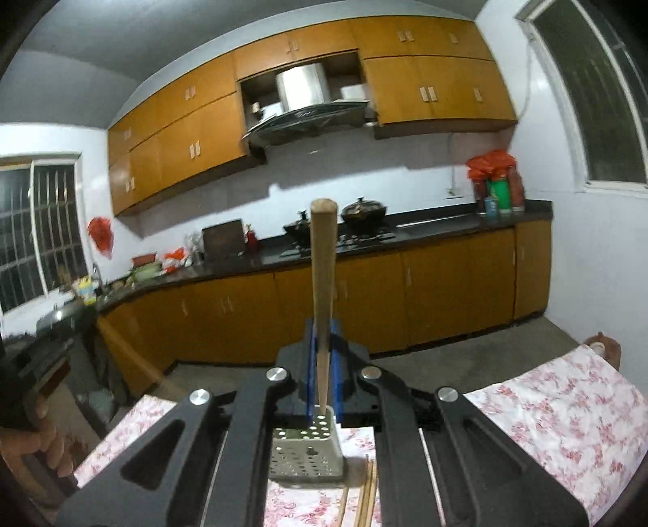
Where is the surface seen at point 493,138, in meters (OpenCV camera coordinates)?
(1.473, -1.087, 1.556)

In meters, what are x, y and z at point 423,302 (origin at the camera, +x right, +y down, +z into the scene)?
(0.611, 0.228, 1.402)

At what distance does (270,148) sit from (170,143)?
85.4 cm

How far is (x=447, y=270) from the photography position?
133.8cm

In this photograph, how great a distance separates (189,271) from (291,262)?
0.949 m

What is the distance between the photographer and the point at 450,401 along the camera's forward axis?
61 mm

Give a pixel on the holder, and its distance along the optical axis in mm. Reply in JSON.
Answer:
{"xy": [306, 453], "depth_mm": 254}

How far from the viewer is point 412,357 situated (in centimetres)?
144.9

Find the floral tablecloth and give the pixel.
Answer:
[558, 418]

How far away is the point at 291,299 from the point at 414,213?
1138 mm

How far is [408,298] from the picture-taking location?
55.45 inches

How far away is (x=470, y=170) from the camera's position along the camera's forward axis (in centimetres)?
160.7

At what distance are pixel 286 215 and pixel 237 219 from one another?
1.402ft

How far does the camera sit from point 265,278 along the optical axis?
4.890 feet

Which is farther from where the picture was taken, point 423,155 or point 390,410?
point 423,155

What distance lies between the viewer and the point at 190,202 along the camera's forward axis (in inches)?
80.88

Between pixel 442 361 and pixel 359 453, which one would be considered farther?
pixel 442 361

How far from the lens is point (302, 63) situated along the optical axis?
134.4 centimetres

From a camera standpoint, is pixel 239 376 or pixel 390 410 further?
pixel 239 376
